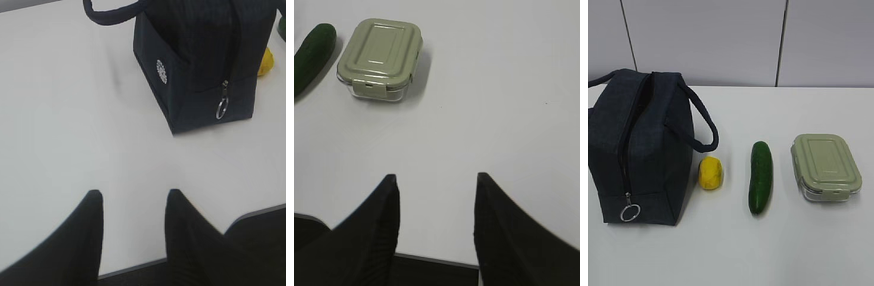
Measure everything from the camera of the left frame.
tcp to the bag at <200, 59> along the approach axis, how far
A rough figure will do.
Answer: 23 centimetres more.
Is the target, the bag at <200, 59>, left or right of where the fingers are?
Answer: right
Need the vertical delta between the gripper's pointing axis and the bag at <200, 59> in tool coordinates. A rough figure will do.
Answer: Should be 4 centimetres up.
